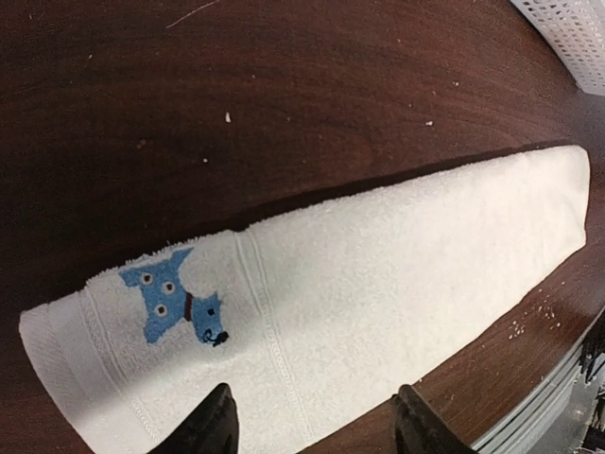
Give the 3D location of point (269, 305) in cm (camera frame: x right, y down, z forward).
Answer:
(-1.7, 2.9, 13.4)

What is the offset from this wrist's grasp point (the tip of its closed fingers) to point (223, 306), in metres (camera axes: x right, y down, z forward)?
(-0.037, -0.024, 0.033)

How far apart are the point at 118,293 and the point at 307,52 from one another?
140 millimetres

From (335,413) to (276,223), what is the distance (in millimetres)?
109

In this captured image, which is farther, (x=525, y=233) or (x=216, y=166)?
(x=525, y=233)

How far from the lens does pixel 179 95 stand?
11.9cm

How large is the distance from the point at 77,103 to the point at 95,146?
0.85 inches

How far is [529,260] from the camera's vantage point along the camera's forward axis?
0.230 m

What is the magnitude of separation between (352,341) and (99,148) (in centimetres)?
14.8

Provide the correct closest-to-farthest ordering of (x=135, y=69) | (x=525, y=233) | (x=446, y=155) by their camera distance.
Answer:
(x=135, y=69) < (x=446, y=155) < (x=525, y=233)

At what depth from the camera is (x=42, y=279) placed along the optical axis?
99mm

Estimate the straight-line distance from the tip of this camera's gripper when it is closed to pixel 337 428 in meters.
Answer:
0.089

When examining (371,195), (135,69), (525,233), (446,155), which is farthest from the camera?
(525,233)

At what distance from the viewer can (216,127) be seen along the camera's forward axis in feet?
0.419

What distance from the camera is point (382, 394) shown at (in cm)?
17.0

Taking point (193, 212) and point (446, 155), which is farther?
point (446, 155)

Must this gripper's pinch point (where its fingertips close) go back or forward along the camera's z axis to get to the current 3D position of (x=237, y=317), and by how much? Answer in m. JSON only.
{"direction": "forward", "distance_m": 0.036}

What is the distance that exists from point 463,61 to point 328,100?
129 millimetres

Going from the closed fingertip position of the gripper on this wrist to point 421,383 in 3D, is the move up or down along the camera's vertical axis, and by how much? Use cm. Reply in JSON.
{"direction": "down", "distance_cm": 4.7}

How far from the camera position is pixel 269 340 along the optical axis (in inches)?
5.36

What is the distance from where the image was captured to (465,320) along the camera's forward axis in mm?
195

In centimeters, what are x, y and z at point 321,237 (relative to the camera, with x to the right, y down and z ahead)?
(0.5, 0.1, 14.2)

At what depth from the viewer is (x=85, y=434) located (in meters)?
0.097

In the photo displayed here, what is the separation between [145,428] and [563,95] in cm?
50.0

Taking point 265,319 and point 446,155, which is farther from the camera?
point 446,155

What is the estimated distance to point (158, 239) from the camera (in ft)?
0.396

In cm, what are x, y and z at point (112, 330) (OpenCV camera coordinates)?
(-7.8, 3.7, 10.5)
